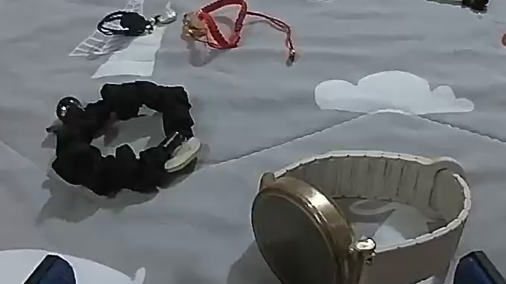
Does the black scrunchie near column 80, row 164 stay within the width that fits between gripper fingers opened to 9 cm? Write 1 for yes and 0 for no.
Answer:
1
Toward which side of the frame must the black scrunchie near column 80, row 164 be moved to get to the cream strap near column 434, row 188? Say left or right.
Answer:
Right.
